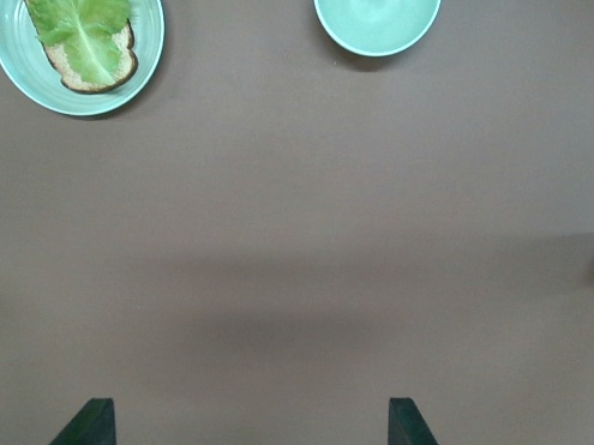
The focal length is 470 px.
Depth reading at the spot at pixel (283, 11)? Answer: Estimated at 54.5 cm.
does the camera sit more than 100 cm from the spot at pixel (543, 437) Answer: Nope
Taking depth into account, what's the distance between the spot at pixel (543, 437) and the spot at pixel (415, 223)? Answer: Approximately 34.6 cm.
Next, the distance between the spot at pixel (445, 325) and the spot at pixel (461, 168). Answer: Roughly 20.1 cm.
